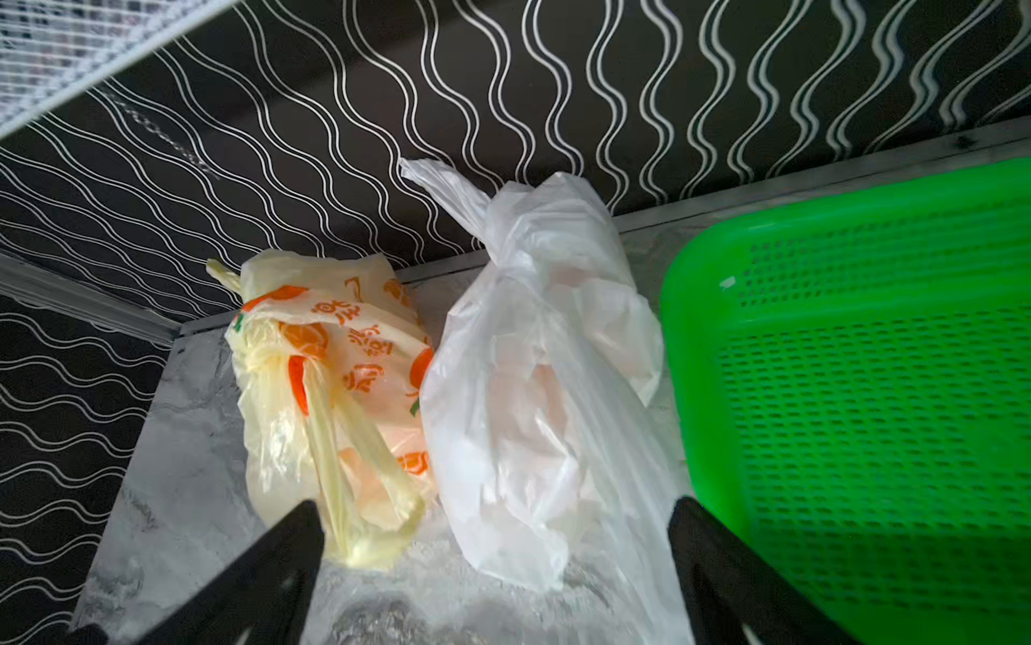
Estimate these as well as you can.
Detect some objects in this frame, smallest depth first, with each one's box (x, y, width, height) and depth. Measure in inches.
1. white plastic bag: [401, 160, 289, 483], 8.1 in
2. yellow plastic bag: [208, 250, 228, 319], 9.9 in

